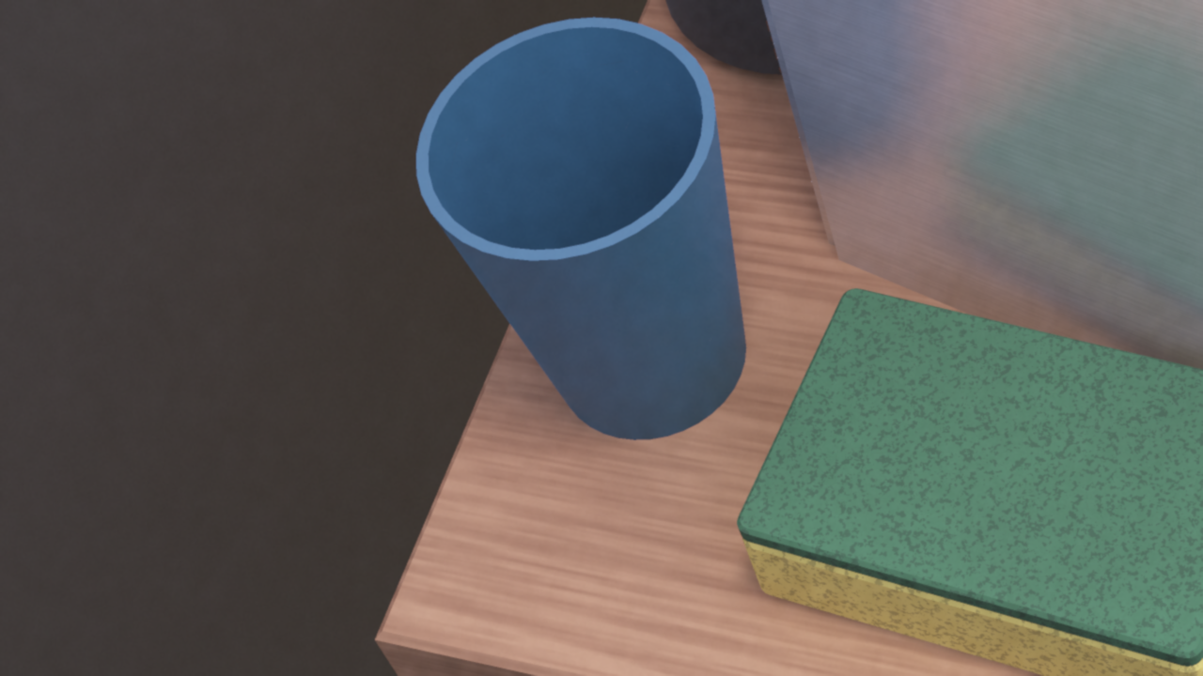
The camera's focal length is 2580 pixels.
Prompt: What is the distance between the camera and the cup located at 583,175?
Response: ~665 millimeters

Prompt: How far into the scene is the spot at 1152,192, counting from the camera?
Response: ~573 millimeters

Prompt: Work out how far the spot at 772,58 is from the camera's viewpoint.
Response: ~718 millimeters

